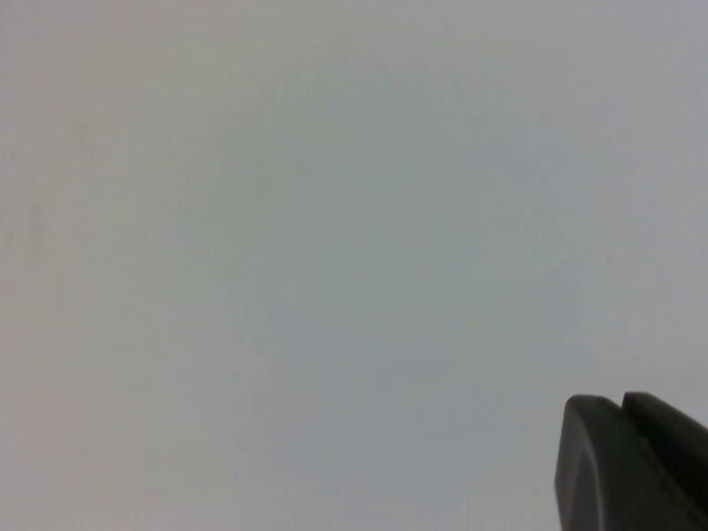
Question: Could you estimate how far the point at (21, 301) is from the camera in m? Answer in JSON.
Answer: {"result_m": 0.553}

Question: In this picture, how far from the camera is the point at (89, 149) in m? Answer in JSON.
Answer: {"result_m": 0.540}

Question: What's the distance to the point at (412, 19) from the camera position in m? Answer in JSON.
Answer: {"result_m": 0.522}

Question: In the actual world, the point at (412, 19) is how far from the point at (305, 117) in m? Answer in JSON.
Answer: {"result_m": 0.111}

